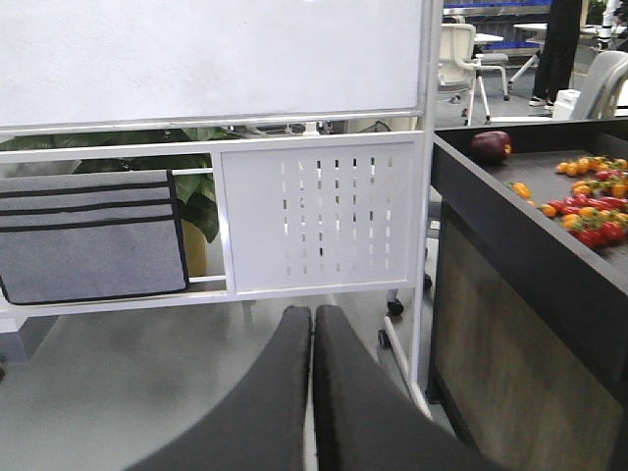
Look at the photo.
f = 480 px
Which is farther from the spot the photo was taken from, the spot at pixel 159,394 or the spot at pixel 340,74?
The spot at pixel 159,394.
Please verify whether the lens is less than 50 inches from the black table @ 549,245. True or false?
True.
Taking 70 inches as the threshold, is the spot at pixel 409,27 beyond it from the camera? True or false?
False.
What's the camera's distance to the spot at pixel 202,81, in inches?
38.3 inches.
I'd like to know the distance between the black table @ 549,245 and the spot at pixel 340,74. [inches]
21.5 inches.
Which has the larger depth value, the spot at pixel 268,103 or the spot at pixel 154,448?
The spot at pixel 154,448.
Let me know the depth of the spot at pixel 295,249. [inches]
44.7 inches.
What is the true 3D distance from the spot at pixel 154,448 to the spot at pixel 295,249, in inches?
25.5 inches.
